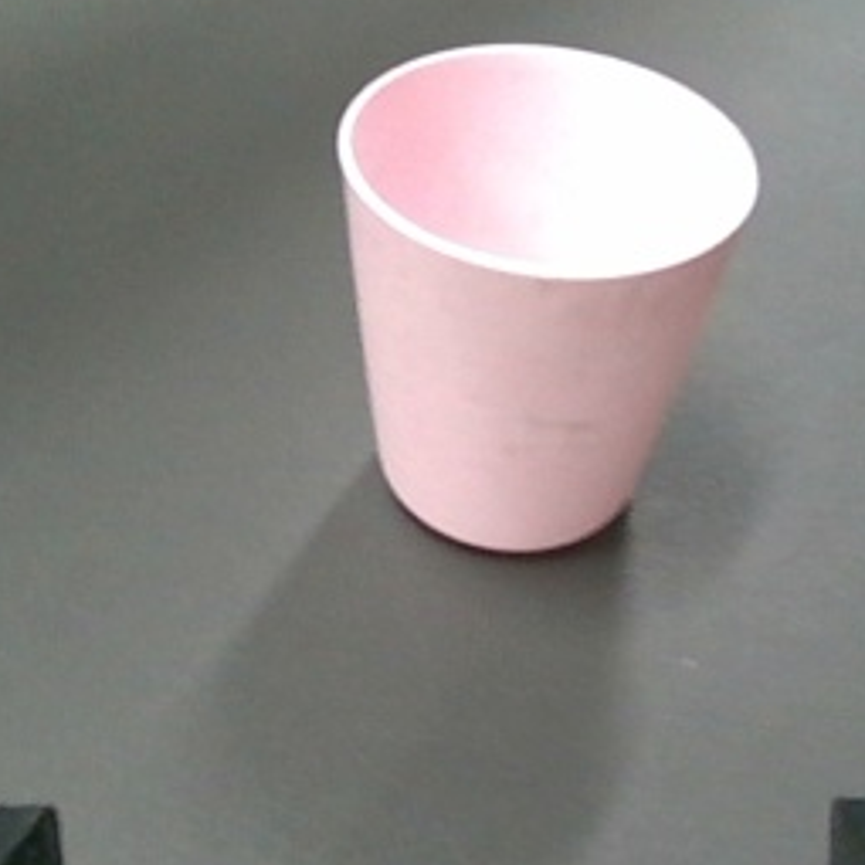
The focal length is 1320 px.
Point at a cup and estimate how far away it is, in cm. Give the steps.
Position in the image: (544, 195)
Endpoints: (535, 46), (591, 535)
Apparent size = sqrt((591 - 535)**2 + (535 - 46)**2) = 492 px
Actual size ~ 10.0 cm
Distance from the camera = focal length * actual size / apparent size = 1320 * 10.0 / 492 = 26.8 cm
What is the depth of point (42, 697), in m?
0.24
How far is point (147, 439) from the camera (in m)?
0.29
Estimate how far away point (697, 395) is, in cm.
31.9
